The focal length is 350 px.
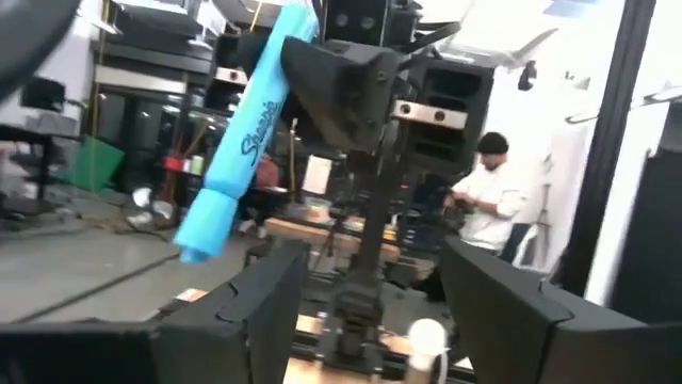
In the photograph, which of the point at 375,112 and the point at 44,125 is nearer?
the point at 375,112

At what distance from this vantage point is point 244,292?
0.227 ft

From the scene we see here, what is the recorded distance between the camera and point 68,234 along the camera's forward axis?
11.443 ft

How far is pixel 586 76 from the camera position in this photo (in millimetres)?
3630

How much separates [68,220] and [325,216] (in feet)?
10.88

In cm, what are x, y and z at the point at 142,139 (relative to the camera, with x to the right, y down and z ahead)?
(-272.8, -76.0, 465.3)

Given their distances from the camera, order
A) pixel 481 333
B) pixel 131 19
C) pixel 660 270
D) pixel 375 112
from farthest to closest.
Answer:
pixel 131 19, pixel 660 270, pixel 375 112, pixel 481 333

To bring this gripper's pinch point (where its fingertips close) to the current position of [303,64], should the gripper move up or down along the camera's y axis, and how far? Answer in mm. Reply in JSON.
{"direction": "up", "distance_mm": 76}

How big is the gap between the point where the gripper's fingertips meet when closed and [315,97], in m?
0.09

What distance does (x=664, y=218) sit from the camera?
2211 millimetres

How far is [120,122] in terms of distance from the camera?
4.64m

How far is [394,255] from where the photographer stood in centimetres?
185.4

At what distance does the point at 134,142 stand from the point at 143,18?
5.386 ft

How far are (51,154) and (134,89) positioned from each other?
144.0 cm

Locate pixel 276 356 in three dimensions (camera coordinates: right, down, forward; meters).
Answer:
(-0.015, 0.036, 0.077)

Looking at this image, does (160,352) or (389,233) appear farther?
(389,233)

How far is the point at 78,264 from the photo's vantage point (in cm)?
283.8

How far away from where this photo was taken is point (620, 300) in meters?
2.46

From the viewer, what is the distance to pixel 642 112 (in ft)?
10.08

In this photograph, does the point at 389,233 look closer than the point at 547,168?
Yes

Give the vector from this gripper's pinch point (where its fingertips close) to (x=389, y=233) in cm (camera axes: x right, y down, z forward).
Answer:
(28.6, 22.3, 210.8)

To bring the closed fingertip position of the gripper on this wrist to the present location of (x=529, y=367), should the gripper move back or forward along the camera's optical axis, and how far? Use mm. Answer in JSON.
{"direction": "back", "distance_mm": 44}

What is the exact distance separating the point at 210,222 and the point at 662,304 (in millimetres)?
2924

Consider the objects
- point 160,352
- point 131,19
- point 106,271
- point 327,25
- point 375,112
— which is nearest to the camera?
point 160,352

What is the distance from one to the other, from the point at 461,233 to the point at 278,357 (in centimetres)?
231.2

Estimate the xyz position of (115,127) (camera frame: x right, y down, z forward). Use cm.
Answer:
(-309.1, -92.0, 464.6)

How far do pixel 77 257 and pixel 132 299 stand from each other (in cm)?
98.4
